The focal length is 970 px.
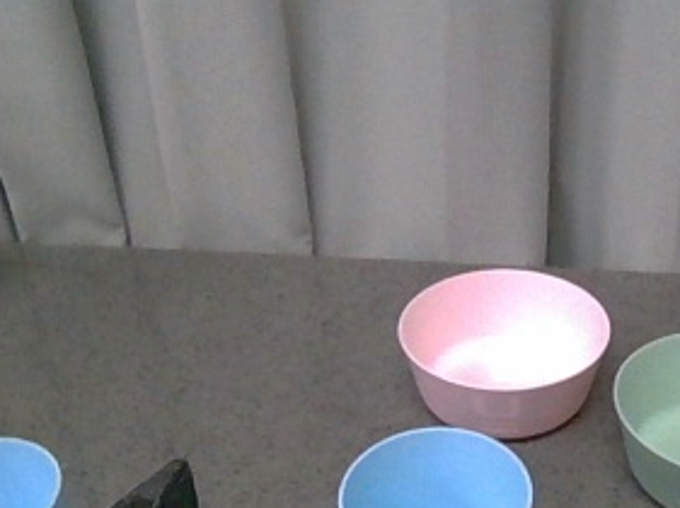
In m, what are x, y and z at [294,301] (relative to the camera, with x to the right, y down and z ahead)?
(-0.029, 0.032, 0.668)

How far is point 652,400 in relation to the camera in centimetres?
50.9

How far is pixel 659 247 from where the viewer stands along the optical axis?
2.170 feet

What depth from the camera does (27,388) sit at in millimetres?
610

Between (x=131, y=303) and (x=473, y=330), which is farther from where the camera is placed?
(x=131, y=303)

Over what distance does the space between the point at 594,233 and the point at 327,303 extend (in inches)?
7.81

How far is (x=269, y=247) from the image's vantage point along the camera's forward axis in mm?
731

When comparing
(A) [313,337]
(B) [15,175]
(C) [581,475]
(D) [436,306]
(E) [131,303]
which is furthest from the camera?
(B) [15,175]

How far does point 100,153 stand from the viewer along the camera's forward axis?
72.7 cm

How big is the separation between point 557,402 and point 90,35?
0.406 meters

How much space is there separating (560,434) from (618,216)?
0.678 feet

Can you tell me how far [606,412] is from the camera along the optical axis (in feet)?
1.747

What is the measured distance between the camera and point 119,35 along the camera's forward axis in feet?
2.217

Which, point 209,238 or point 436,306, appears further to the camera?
point 209,238

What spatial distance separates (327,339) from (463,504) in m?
0.221

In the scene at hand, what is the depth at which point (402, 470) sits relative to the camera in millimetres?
412

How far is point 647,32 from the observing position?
1.936ft

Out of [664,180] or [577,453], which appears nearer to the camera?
[577,453]

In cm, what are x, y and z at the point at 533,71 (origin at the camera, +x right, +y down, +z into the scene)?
(12.6, -11.9, 61.9)

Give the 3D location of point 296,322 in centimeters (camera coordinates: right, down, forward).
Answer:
(-2.7, 4.5, 64.4)

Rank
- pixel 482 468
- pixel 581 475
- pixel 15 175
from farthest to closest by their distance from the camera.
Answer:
pixel 15 175, pixel 581 475, pixel 482 468

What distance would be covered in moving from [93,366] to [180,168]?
156 mm

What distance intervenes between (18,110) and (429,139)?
280mm
